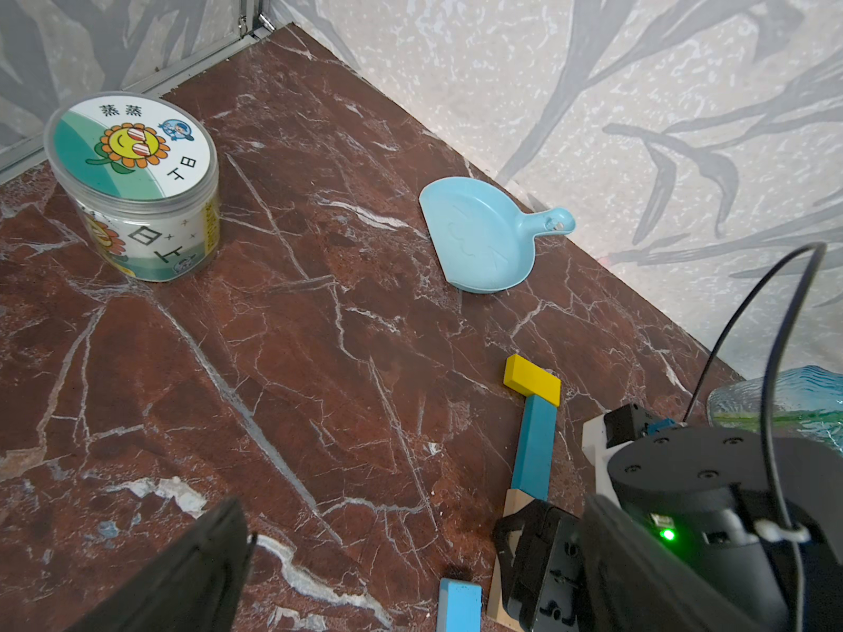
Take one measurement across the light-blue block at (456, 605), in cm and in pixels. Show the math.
True span ≈ 3.2 cm
Opposite edges: (439, 604), (481, 608)
Span in the image = √((481 - 439)² + (608 - 604)²) = 42 px
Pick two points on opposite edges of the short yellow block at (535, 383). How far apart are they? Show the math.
True span ≈ 6.5 cm
Opposite edges: (506, 367), (559, 396)
Span in the image = √((559 - 506)² + (396 - 367)²) = 60 px
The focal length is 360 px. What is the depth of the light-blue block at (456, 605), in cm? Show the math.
Depth = focal length × true span / span in the image = 360 × 3.2 / 42 = 27.4 cm
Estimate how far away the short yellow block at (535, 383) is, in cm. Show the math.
Depth = focal length × true span / span in the image = 360 × 6.5 / 60 = 39.0 cm
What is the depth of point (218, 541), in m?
0.083
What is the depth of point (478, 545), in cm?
29.0
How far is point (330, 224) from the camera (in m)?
0.356
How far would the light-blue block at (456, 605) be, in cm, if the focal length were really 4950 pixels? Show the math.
Depth = focal length × true span / span in the image = 4950 × 3.2 / 42 = 377.1 cm
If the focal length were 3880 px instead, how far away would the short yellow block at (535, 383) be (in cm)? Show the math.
Depth = focal length × true span / span in the image = 3880 × 6.5 / 60 = 420.3 cm
